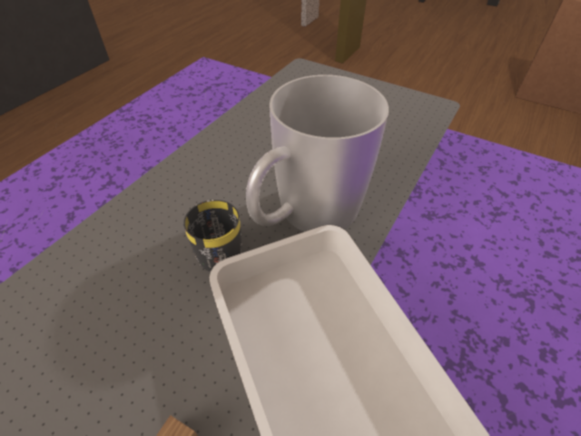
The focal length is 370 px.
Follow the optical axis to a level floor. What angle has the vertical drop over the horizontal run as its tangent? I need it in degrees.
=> Roughly 48°.
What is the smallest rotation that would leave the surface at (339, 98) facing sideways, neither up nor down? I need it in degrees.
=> Roughly 1°.
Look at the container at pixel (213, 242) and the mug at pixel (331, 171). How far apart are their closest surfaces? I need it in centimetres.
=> Roughly 0.8 cm.
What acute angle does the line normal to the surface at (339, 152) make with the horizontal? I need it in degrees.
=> Roughly 0°.
